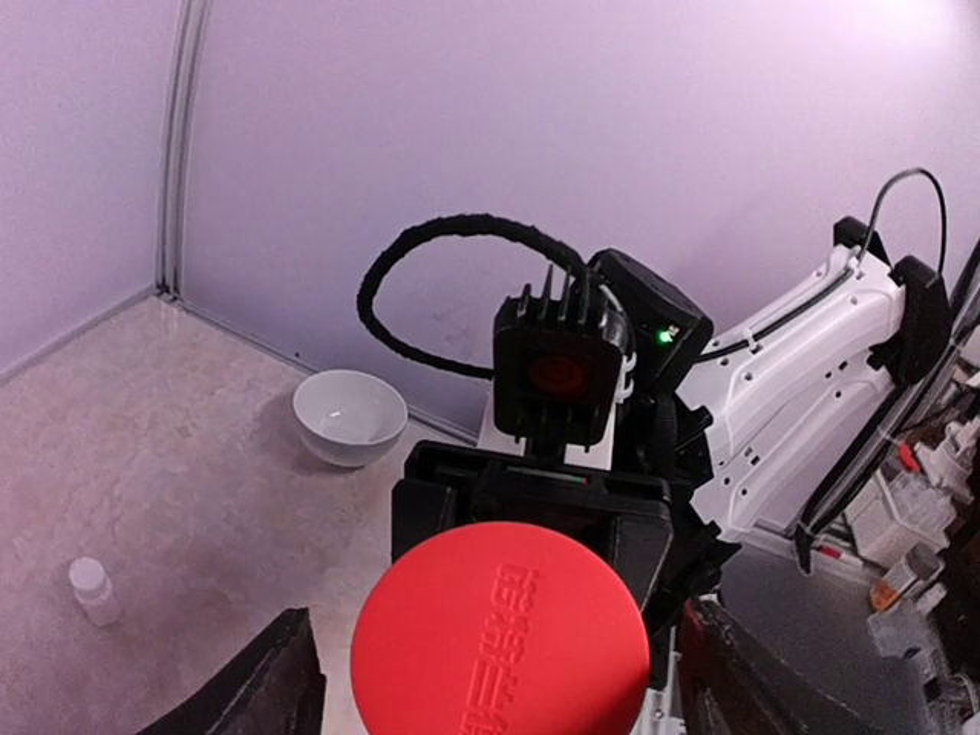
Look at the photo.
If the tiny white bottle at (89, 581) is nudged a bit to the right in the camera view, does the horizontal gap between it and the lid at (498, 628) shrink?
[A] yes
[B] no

[A] yes

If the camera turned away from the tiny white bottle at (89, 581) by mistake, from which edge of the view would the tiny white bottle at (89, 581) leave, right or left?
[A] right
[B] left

[B] left

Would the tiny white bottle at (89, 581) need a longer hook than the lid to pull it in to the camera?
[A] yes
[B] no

[A] yes

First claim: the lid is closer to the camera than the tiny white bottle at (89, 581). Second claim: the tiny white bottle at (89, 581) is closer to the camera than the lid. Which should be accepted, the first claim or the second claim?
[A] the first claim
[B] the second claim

[A] the first claim

